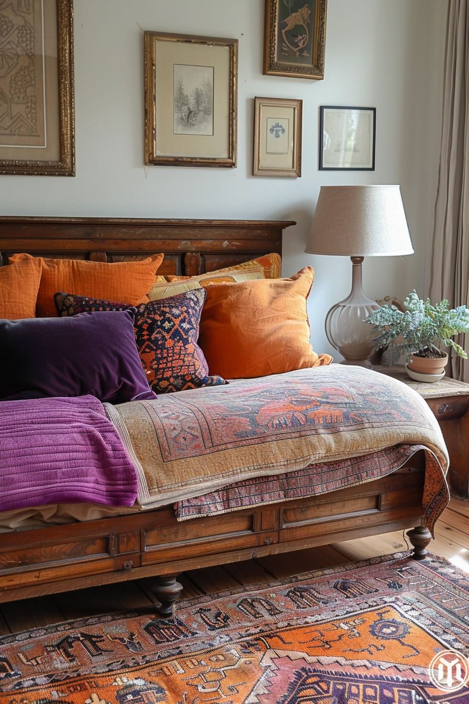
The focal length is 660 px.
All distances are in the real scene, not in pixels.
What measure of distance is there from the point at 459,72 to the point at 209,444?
2.27 meters

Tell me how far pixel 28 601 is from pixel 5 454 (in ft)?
2.11

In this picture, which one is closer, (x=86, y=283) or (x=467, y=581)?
(x=467, y=581)

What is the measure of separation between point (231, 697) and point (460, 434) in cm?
162

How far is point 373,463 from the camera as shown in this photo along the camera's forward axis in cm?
208

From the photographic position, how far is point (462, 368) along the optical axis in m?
3.12

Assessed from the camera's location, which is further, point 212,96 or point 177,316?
point 212,96

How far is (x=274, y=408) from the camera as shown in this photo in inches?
79.7

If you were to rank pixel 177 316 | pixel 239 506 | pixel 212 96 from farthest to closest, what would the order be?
pixel 212 96
pixel 177 316
pixel 239 506

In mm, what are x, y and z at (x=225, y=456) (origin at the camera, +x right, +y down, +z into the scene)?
(-24, 295, 1866)

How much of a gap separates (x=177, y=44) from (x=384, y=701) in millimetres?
2524

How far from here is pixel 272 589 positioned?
2.09 meters

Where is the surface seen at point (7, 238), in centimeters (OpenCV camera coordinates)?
(-91, -45, 263)

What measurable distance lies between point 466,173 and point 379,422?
5.12ft

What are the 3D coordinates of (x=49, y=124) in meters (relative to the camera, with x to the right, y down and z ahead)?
(-0.75, -0.92, 2.66)

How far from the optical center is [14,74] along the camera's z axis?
2.58 m

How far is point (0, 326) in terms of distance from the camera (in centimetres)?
213

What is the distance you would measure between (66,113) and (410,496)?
1.98 metres

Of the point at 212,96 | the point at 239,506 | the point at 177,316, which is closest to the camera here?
the point at 239,506

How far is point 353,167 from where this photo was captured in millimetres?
3201

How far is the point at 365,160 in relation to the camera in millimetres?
3225

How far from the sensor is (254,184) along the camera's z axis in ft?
9.99

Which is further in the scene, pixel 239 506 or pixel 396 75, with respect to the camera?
pixel 396 75
